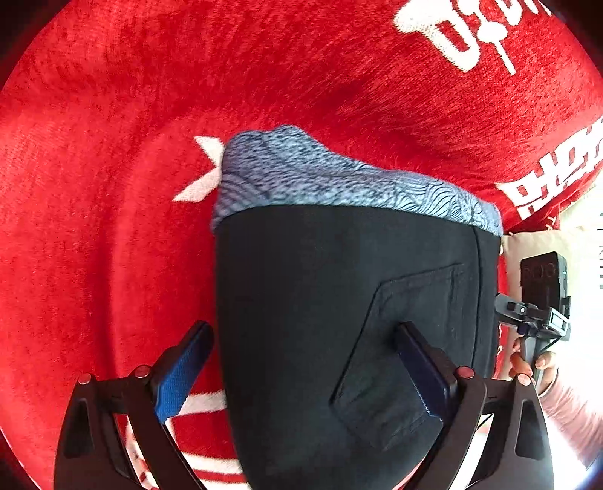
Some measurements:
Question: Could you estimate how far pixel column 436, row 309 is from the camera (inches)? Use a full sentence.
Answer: Seen from the camera, pixel column 436, row 309 lies at a depth of 4.9 in.

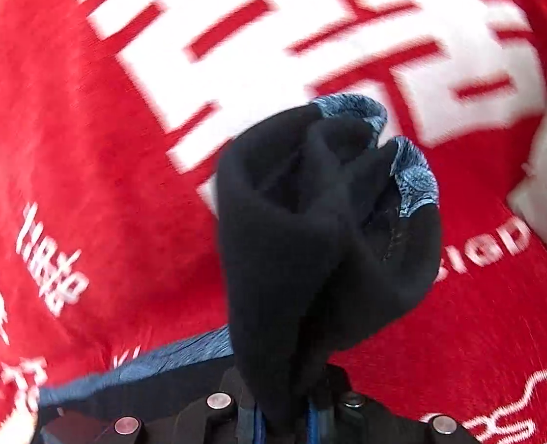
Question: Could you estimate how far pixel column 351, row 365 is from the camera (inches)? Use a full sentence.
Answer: Seen from the camera, pixel column 351, row 365 lies at a depth of 8.4 in.

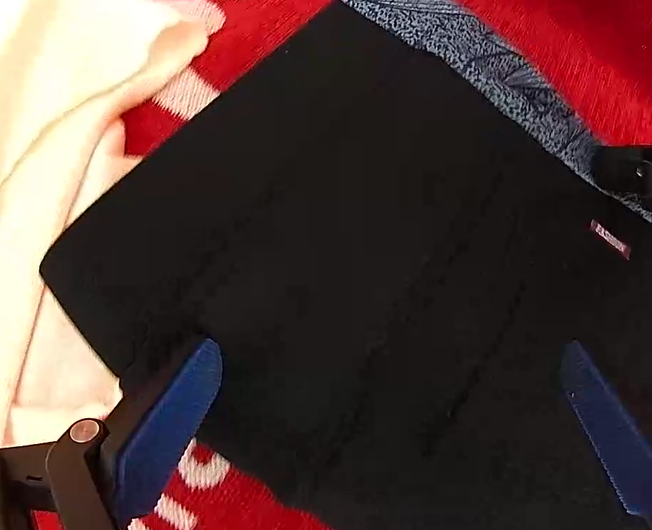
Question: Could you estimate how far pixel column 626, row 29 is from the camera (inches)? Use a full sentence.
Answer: Seen from the camera, pixel column 626, row 29 lies at a depth of 6.6 in.

